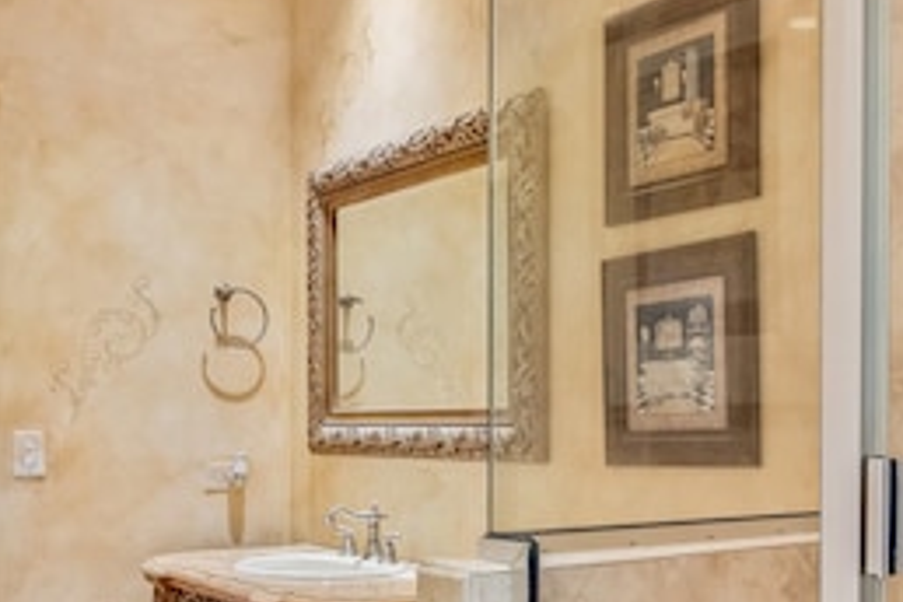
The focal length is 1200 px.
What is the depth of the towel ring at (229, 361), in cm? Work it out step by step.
Endpoints: (199, 373), (266, 373)
True span: about 19.4 cm
Span in pixels = 266 - 199 = 67 px
Distance = focal length * true span / span in pixels = 1200 * 19.4 / 67 = 347.5 cm
